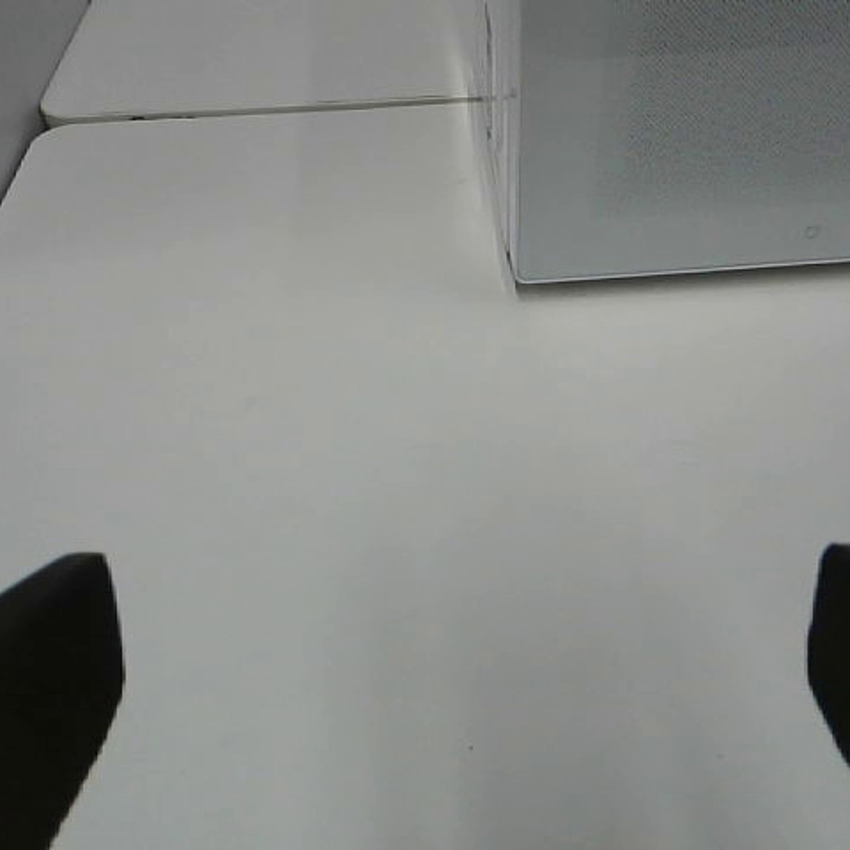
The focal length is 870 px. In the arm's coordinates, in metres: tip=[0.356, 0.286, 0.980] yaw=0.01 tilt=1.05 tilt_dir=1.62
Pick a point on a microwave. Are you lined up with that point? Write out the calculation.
Microwave: pixel (663, 137)
Spot straight below the gripper: below the image
Error right in the image: about 0.091 m
Error up in the image: about 0.326 m
Image right, in the arm's axes = (cos(yaw), sin(yaw)) = (cos(0.01), sin(0.01)) = (1.000, 0.010)
Image up, in the arm's axes = (-sin(yaw), cos(yaw)) = (-0.010, 1.000)
Move = error right * image right + error up * image up = 0.091 * (1.000, 0.010) + 0.326 * (-0.010, 1.000) = (0.088, 0.327) m
Target = tip + move = (0.356, 0.286) + (0.088, 0.327) = (0.444, 0.613) m
Distance to move = sqrt(0.088^2 + 0.327^2) = 0.339 m
Lined up (within 0.02 m)? 0.339 >= 0.02, so no
